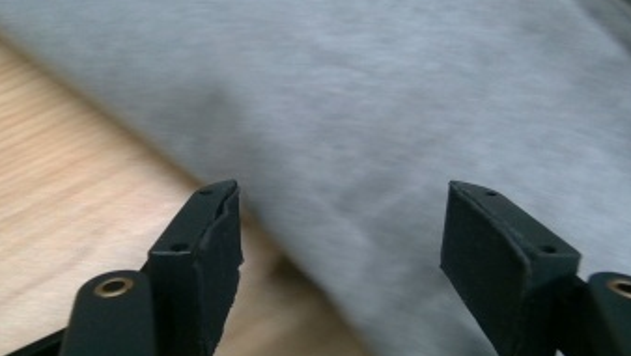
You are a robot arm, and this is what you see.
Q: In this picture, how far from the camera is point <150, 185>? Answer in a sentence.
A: In camera coordinates, point <150, 185> has a depth of 128 mm.
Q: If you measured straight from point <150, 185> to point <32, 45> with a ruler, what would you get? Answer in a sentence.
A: The vector from point <150, 185> to point <32, 45> has a length of 59 mm.
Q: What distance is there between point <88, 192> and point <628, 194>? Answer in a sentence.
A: Point <628, 194> lies at a distance from point <88, 192> of about 167 mm.
